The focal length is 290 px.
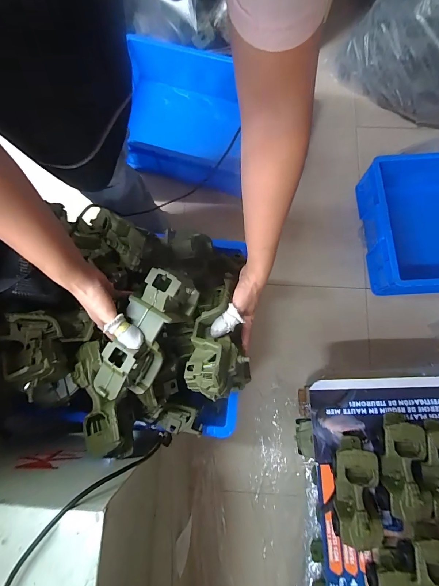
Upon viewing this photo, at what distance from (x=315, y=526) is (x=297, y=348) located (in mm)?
433

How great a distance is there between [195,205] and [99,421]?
2.480 feet

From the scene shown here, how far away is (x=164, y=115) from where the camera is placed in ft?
3.739

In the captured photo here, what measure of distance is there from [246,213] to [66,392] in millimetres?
419

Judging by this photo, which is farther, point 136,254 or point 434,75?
point 434,75

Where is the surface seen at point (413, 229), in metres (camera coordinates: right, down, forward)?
(0.801, -0.263, 1.205)

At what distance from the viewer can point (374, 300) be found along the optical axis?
3.076 ft

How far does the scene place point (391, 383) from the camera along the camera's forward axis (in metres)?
0.677

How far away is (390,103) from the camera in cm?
107.5

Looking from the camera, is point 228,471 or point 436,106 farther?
point 436,106

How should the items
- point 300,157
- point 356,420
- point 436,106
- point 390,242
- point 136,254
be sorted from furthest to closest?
point 436,106, point 390,242, point 356,420, point 136,254, point 300,157

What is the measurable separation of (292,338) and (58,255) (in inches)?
28.98

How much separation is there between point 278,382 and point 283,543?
405 millimetres

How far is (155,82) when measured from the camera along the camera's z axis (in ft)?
3.624

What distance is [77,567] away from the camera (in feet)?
1.003

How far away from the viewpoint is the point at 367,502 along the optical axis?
0.577m

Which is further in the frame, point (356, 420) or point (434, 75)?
point (434, 75)

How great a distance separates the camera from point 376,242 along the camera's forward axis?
877 millimetres

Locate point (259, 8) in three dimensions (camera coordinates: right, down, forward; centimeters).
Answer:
(2.9, -20.6, 21.2)

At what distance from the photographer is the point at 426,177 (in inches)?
45.88

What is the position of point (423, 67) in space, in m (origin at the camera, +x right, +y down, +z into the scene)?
(0.630, -0.697, 0.903)

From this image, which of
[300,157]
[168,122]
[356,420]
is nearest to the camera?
[300,157]

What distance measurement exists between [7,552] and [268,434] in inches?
26.06
